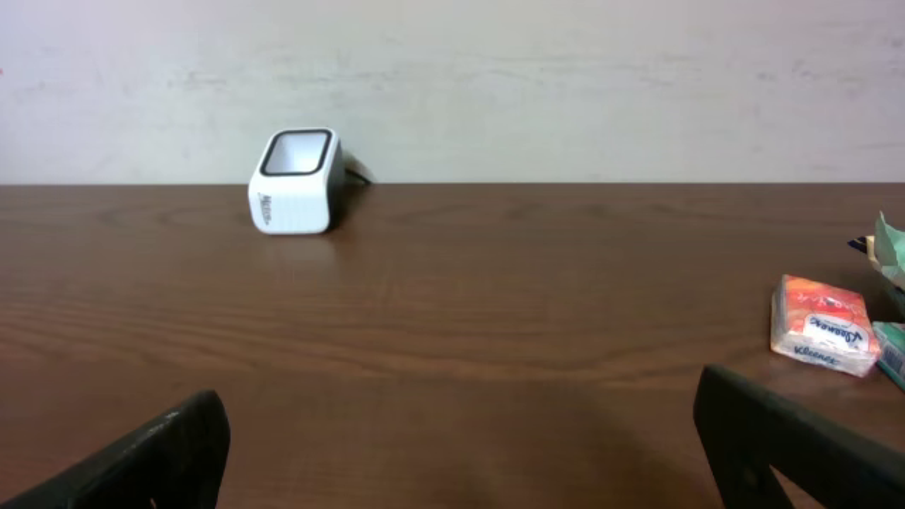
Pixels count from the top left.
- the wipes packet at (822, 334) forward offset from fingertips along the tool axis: 186 mm
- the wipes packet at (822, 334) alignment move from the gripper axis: 251 mm to the right and 106 mm down
